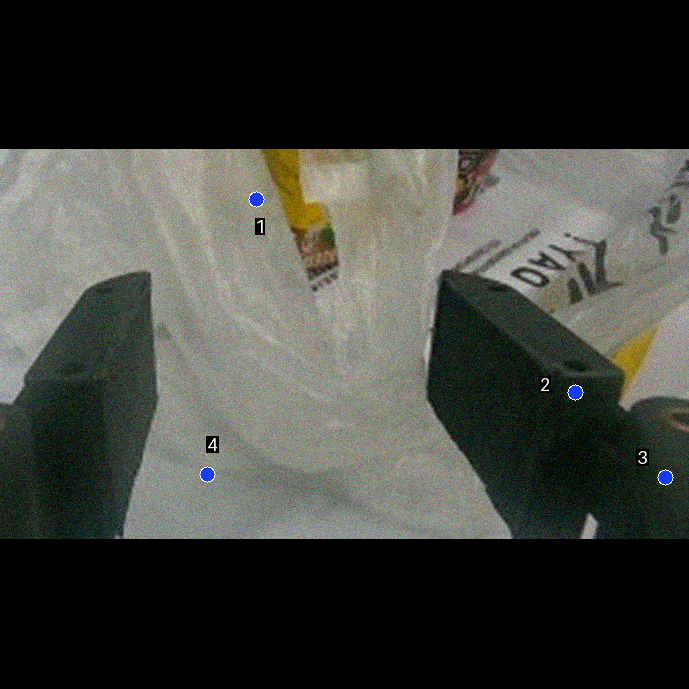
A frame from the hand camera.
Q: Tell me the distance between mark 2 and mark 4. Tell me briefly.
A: ~11.6cm
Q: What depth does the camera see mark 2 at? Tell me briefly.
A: Approximately 8.1cm.
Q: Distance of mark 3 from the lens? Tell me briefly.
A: 6.9cm, roughly.
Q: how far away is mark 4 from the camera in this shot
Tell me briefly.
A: Close to 16.8cm.
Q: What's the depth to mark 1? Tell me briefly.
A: Maybe 16.2cm.
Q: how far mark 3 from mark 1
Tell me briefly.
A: I get 12.2cm.
